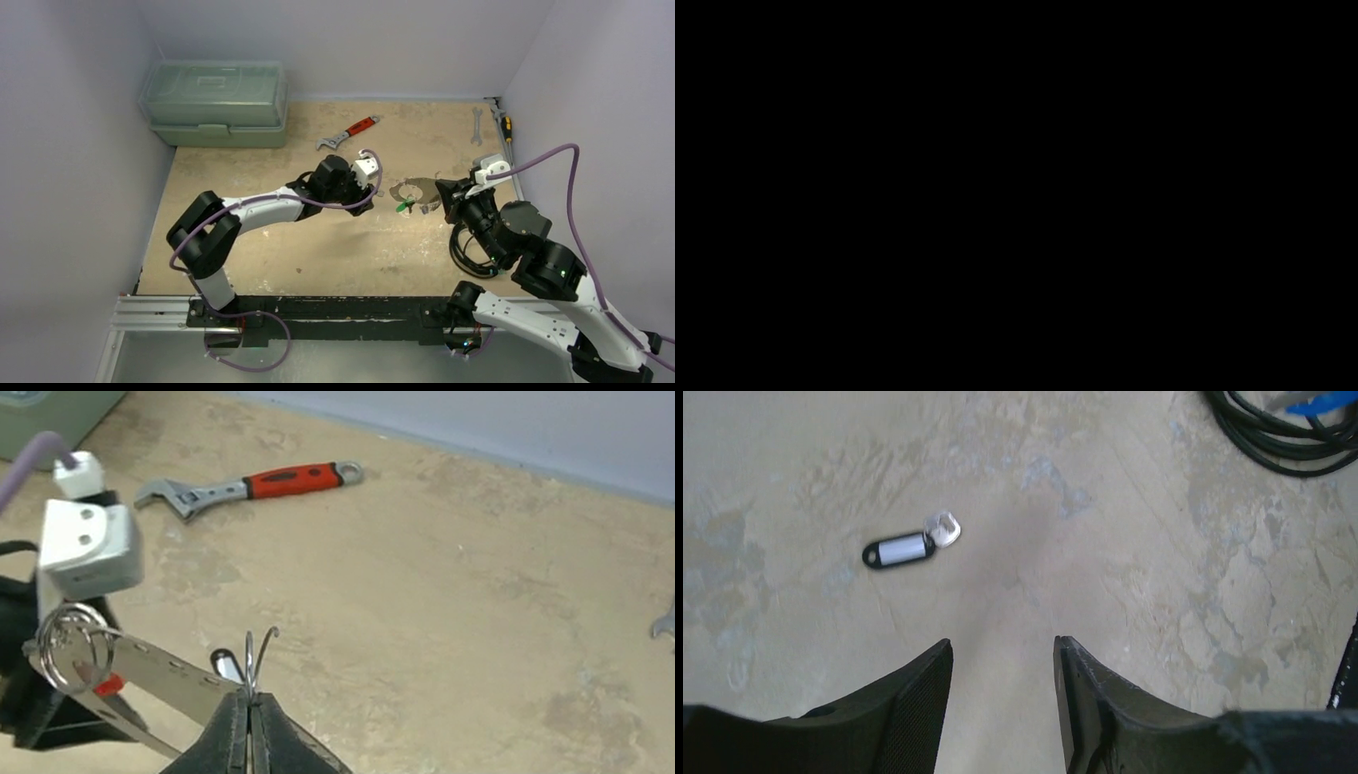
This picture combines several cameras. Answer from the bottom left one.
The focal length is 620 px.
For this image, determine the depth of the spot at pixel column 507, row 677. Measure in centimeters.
About 57.3 centimeters from the camera.
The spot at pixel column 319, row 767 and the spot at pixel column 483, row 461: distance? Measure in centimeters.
Looks like 69.9 centimeters.
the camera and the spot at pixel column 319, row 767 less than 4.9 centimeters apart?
Nope.
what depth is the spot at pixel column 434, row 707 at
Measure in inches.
Looks like 21.5 inches.
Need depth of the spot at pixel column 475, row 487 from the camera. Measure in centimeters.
The spot at pixel column 475, row 487 sits about 72.2 centimeters away.
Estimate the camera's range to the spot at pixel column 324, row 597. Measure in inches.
23.8 inches.
